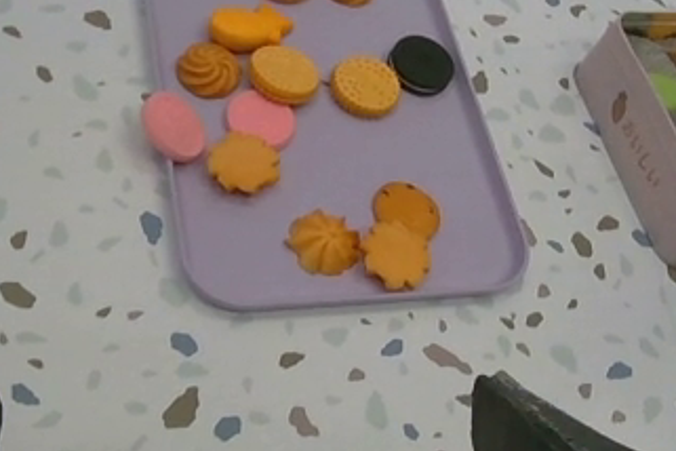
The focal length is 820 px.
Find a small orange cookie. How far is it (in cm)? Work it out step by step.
Position in the image: (243, 163)
Edges: (207, 163), (279, 163)
Span in the image = 279 - 207 = 72 px
Actual span ≈ 4.3 cm
Depth = focal length · actual span / span in the image = 820 · 4.3 / 72 = 49.0 cm
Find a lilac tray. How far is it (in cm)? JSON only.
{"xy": [434, 144], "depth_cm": 55.2}
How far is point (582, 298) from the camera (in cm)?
52.4
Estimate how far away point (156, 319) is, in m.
0.448
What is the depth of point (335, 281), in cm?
48.3
